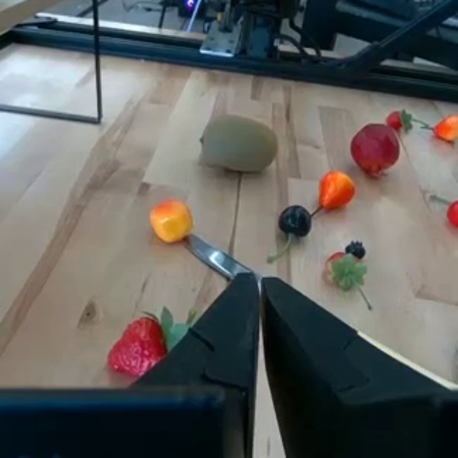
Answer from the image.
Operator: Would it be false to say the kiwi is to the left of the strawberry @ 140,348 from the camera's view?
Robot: Yes.
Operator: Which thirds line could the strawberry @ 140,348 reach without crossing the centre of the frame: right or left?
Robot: Left.
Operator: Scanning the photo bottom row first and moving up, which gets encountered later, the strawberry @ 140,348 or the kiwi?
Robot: The kiwi.
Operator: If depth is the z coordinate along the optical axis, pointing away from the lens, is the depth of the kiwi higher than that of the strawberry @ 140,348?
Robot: Yes.
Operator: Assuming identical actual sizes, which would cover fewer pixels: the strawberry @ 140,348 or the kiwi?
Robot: The kiwi.
